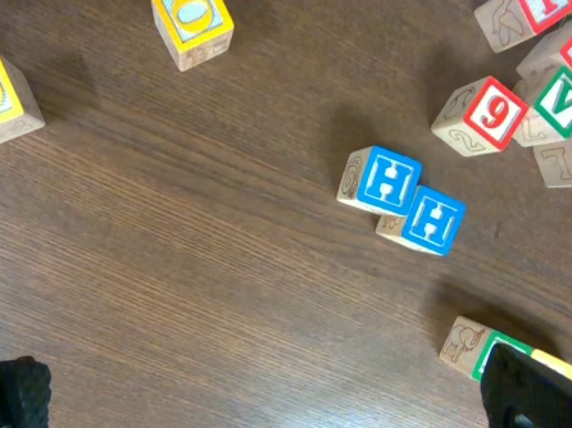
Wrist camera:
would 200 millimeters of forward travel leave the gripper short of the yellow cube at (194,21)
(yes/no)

no

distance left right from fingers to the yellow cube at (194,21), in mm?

left by 27

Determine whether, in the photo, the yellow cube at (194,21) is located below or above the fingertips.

above

